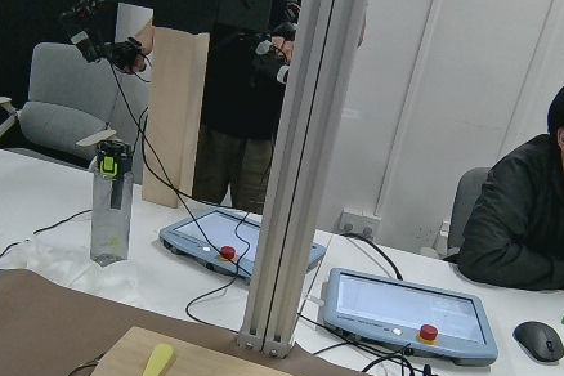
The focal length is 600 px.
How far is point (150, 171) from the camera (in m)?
1.404
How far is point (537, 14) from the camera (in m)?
2.213
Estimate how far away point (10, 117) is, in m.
2.500
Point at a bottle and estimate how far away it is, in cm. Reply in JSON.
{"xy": [113, 156], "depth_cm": 100.9}
